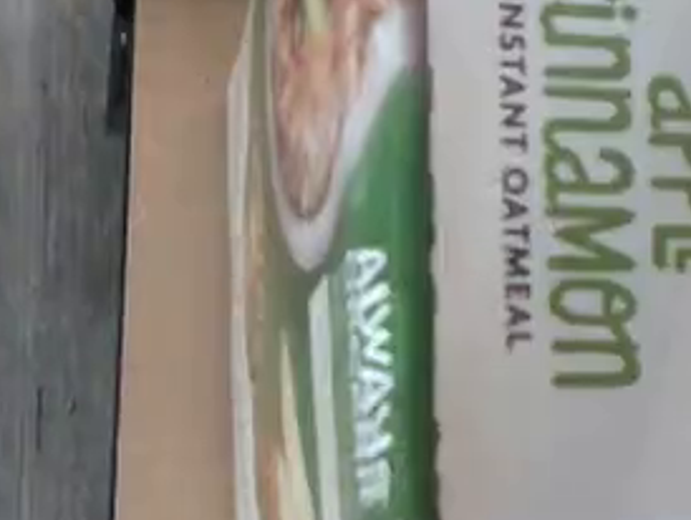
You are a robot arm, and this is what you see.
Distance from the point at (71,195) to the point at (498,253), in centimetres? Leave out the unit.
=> 30.6
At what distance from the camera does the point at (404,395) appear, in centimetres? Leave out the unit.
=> 15.6
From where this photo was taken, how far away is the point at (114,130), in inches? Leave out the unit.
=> 17.6
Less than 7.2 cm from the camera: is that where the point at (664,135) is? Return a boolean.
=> False
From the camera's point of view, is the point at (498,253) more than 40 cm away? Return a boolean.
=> False
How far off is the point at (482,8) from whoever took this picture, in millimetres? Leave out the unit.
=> 167
